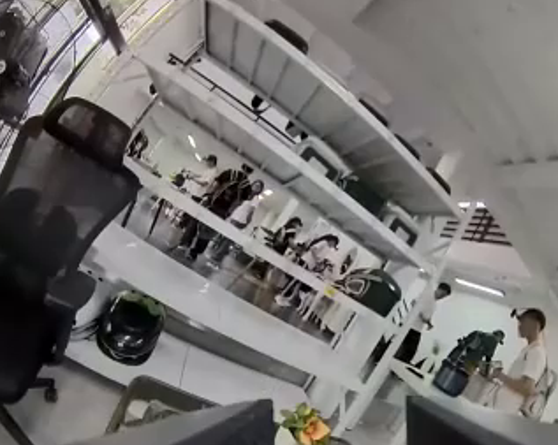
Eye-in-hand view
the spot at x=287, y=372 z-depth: 1.86 m
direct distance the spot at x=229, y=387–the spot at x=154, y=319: 0.60 m
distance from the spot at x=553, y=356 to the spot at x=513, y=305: 1.27 m
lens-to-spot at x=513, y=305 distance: 3.57 m
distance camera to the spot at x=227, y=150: 1.81 m
